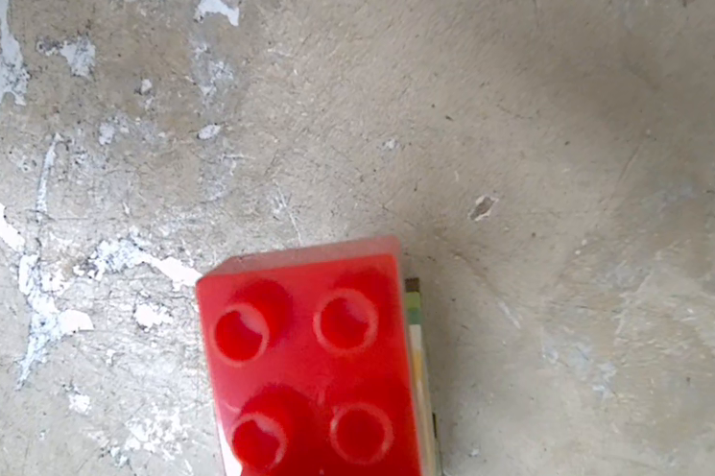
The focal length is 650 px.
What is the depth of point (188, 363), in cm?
25.0
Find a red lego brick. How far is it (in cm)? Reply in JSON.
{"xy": [300, 313], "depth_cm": 10.2}
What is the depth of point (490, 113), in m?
0.219
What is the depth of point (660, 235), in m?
0.218
